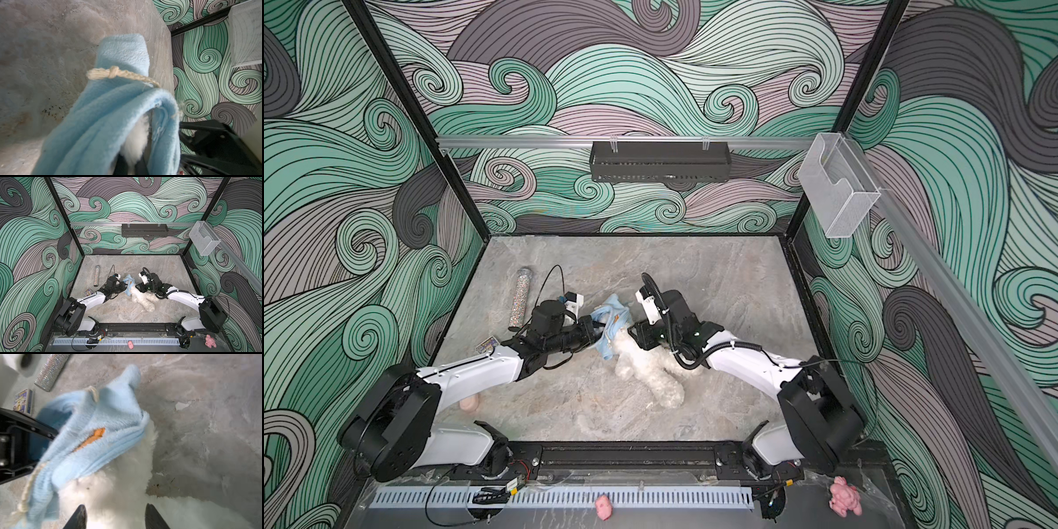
Which way should I jog the tool to line it up with the garment @ (94, 434), left or right?
A. left
B. right

A

How much farther forward along the approach axis is the garment @ (94, 434) than the fingertips?
A. 0.5 cm
B. 4.5 cm
C. 2.1 cm
D. 1.0 cm

B

